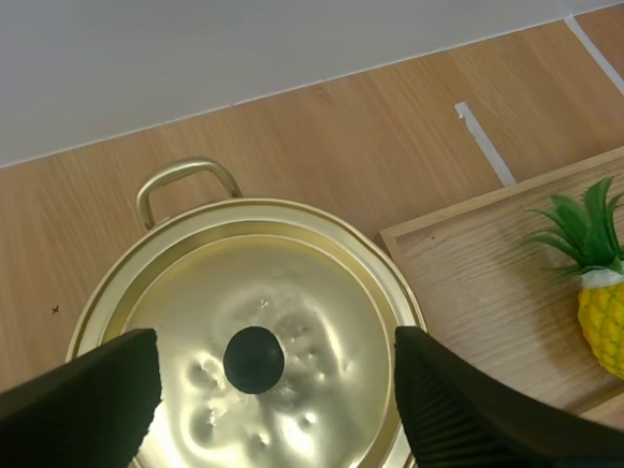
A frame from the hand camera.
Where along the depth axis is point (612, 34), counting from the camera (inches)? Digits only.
16.1
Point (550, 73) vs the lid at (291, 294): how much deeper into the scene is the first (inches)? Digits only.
6.9
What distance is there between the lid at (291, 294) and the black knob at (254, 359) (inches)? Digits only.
1.8
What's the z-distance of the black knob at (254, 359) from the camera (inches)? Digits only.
6.7
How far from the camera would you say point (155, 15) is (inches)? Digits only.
9.4
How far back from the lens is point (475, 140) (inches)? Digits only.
13.6
